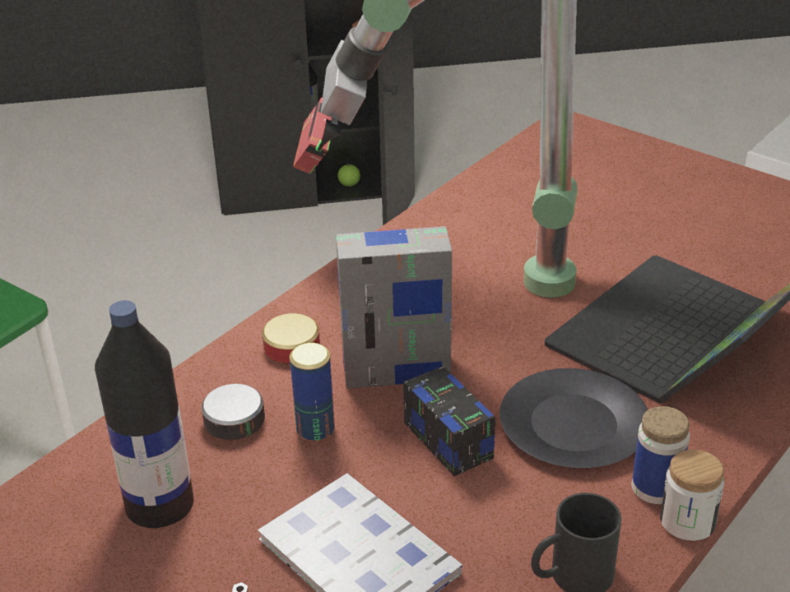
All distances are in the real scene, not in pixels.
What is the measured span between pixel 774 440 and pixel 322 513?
2.023 feet

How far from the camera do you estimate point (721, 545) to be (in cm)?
252.3

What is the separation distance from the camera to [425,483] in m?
1.546

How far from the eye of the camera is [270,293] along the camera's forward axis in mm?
3304

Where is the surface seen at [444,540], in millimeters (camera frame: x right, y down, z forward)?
(61, 302, 1466)

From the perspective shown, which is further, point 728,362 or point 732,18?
point 732,18

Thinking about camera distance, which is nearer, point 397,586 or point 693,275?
point 397,586

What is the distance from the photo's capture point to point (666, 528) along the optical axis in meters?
1.462

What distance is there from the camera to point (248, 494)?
1537 mm

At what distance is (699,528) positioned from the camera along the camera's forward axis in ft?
4.719

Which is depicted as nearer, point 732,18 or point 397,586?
point 397,586

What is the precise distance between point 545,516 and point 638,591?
15.5cm

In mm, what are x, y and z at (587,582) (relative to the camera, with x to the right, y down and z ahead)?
(222, 332, 1376)

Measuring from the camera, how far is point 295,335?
1750 mm

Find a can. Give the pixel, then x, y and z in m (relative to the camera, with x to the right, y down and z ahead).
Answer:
(233,412), at (-0.220, 0.158, 1.615)

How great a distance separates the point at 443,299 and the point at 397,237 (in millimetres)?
108

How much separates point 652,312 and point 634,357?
11.6 centimetres

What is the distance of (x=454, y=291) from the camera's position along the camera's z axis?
1.893 meters
